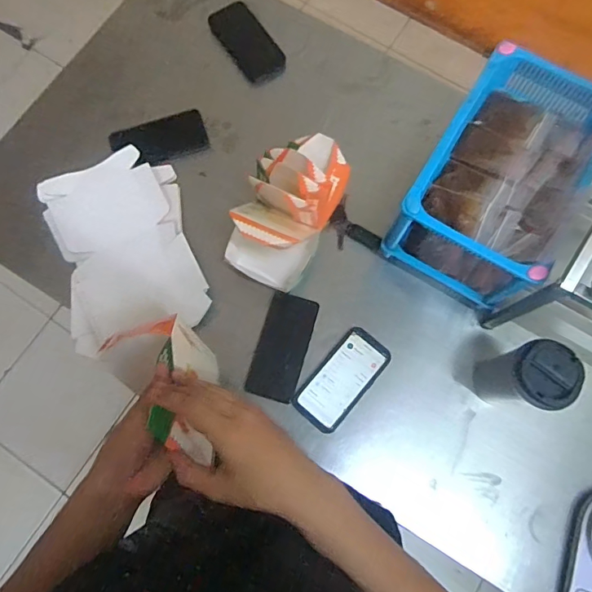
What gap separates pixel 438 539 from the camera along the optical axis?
64.1 centimetres

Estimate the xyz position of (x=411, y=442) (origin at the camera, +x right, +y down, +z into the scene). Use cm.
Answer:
(17.2, 21.8, 68.5)

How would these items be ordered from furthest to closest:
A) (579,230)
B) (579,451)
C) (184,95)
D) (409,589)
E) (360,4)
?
1. (360,4)
2. (184,95)
3. (579,451)
4. (579,230)
5. (409,589)

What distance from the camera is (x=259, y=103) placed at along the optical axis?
2.767 feet

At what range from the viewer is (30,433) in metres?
1.350

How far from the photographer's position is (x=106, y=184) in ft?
2.457

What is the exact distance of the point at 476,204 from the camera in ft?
2.050

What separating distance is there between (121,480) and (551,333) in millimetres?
745

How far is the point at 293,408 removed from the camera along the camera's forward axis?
2.287ft

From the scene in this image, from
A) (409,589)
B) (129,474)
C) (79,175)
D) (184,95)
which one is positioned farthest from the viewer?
(184,95)

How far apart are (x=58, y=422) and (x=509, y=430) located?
1.257 m

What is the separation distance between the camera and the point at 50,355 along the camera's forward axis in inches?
56.19

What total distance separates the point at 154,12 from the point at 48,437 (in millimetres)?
1172

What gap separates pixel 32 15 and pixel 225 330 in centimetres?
187.1

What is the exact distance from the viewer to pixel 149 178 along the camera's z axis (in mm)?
768

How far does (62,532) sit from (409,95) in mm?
818

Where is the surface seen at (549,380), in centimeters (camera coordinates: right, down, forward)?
(31.7, 10.6, 57.5)

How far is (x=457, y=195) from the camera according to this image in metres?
0.632

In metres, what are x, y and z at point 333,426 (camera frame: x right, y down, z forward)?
(0.054, 0.192, 0.672)

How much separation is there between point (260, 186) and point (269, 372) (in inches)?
11.08

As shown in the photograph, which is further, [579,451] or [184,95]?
[184,95]

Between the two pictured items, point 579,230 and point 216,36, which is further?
point 216,36

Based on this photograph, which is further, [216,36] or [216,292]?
[216,36]
